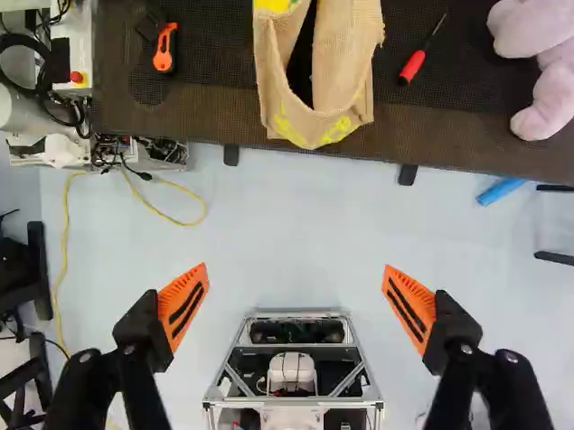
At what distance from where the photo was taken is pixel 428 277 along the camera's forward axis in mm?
1109

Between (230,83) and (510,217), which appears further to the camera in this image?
(510,217)

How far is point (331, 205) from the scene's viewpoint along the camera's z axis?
110.5cm

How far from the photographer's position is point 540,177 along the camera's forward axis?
0.434m

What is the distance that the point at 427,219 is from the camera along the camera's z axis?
108.5 centimetres

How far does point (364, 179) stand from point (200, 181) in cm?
83.4

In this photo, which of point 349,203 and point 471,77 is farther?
point 349,203

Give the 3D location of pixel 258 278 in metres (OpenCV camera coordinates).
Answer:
(-0.156, 0.347, 1.163)

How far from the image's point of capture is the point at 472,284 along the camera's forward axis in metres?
1.097

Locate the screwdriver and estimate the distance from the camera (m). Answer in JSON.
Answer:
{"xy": [413, 64], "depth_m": 0.410}

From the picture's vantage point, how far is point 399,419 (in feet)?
3.873

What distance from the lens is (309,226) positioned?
1122 mm

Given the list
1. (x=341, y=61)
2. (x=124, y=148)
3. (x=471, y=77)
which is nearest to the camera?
(x=341, y=61)

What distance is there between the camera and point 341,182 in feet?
3.574

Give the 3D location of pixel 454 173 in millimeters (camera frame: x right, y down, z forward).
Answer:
(840, -206, 1054)

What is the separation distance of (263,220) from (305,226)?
0.219 meters

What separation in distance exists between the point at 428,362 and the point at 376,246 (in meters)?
1.078

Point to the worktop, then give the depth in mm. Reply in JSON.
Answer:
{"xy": [211, 113], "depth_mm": 470}

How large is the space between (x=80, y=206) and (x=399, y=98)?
5.018 feet
